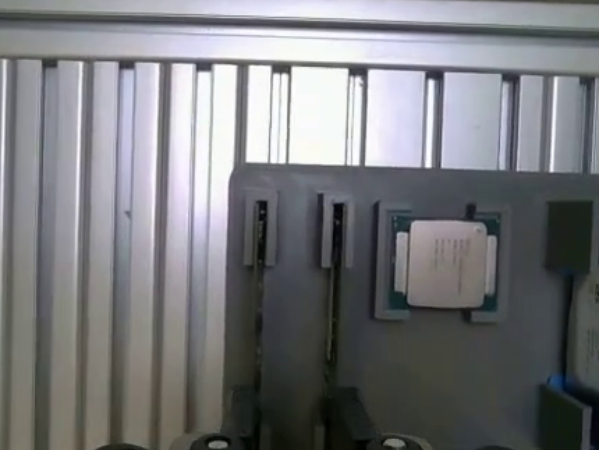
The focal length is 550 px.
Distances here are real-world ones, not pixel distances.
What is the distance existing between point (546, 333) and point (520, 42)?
0.152 meters

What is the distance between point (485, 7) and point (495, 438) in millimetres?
222

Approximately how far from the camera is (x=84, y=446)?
0.276 meters

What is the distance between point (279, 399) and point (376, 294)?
0.239ft

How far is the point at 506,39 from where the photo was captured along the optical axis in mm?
300

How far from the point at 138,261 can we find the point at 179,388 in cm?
7.0

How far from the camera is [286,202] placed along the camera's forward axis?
27.8 centimetres

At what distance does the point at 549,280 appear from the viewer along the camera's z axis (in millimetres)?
288

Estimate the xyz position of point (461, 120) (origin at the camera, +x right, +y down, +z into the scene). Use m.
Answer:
(0.083, -0.054, 0.293)

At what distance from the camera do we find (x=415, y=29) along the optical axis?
0.295 m

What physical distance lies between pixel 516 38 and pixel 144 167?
0.207m

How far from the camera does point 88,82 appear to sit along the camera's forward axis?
28.0 cm

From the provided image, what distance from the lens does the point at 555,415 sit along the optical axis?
273mm

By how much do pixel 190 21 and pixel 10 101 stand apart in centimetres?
10.3

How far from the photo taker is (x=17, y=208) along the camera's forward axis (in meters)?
0.276

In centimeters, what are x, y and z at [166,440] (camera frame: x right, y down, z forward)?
(-7.0, 11.4, 28.1)

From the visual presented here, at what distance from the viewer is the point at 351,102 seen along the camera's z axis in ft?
0.953

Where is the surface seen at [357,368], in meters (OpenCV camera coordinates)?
(0.029, 0.073, 0.280)
